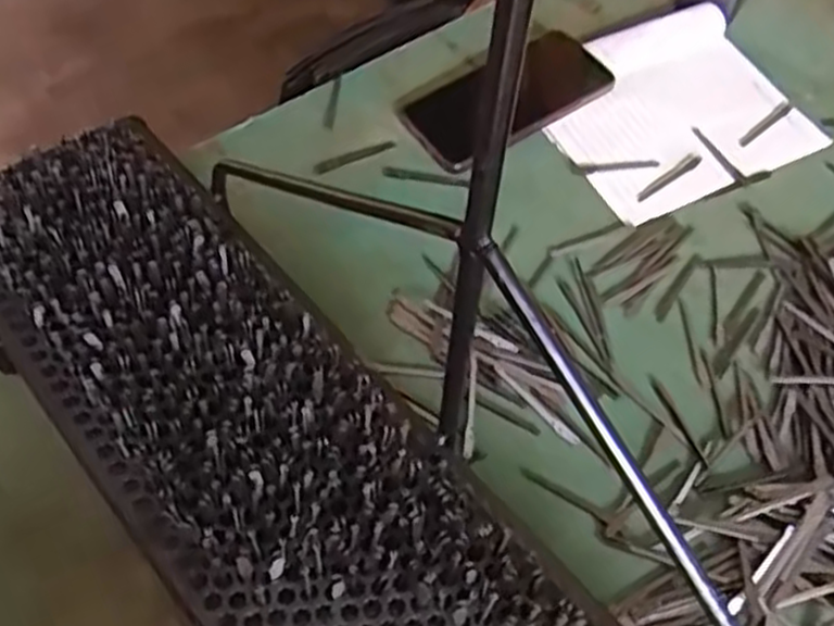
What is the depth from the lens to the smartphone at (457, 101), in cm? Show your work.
Edge pixels: (422, 144), (589, 54)
Real span parallel to the image plane ~ 14.8 cm
Span in the image = sqrt((589 - 422)**2 + (144 - 54)**2) = 190 px
Focal length ~ 820 px
Distance = focal length * real span / span in the image = 820 * 14.8 / 190 = 63.9 cm
